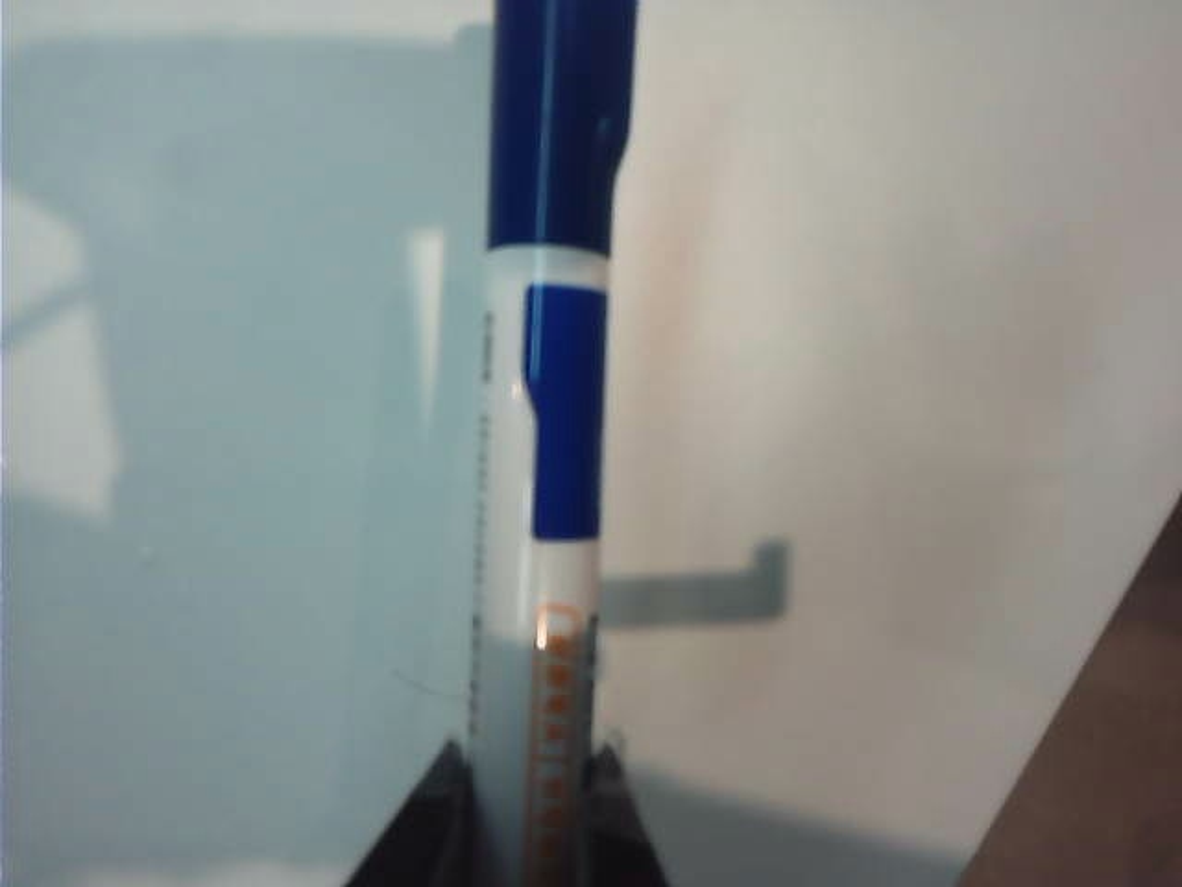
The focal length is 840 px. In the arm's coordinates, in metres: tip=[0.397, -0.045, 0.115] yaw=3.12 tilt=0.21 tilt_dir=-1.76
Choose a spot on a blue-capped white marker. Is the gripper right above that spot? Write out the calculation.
Blue-capped white marker: pixel (547, 427)
Spot straight below the gripper: (524, 781)
Offset right in the picture ≈ 0.002 m
Offset up in the picture ≈ 0.042 m
Picture right, in the arm's axes = (cos(yaw), sin(yaw)) = (cos(3.12), sin(3.12)) = (-1.000, 0.022)
Picture up, in the arm's axes = (-sin(yaw), cos(yaw)) = (-0.022, -1.000)
Move = offset right · picture right + offset up · picture up = 0.002 · (-1.000, 0.022) + 0.042 · (-0.022, -1.000) = (-0.003, -0.042) m
New position = tip + move = (0.397, -0.045) + (-0.003, -0.042) = (0.394, -0.087) m
Length of the move = √((-0.003)² + (-0.042)²) = 0.042 m
Lined up (within 0.02 m)? 0.042 ≥ 0.02, so no
